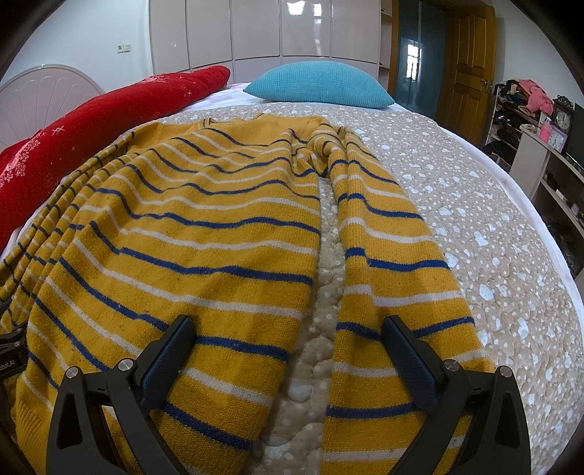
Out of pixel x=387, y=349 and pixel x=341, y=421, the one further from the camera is pixel x=387, y=349.
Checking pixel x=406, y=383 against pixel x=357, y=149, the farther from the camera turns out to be pixel x=357, y=149.
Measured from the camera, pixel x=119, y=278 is 12.5 centimetres away.
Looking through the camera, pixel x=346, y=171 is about 18.7 centimetres away.
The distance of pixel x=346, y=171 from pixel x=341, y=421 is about 18.5 centimetres.
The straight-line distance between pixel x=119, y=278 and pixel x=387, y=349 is 17.4 centimetres.
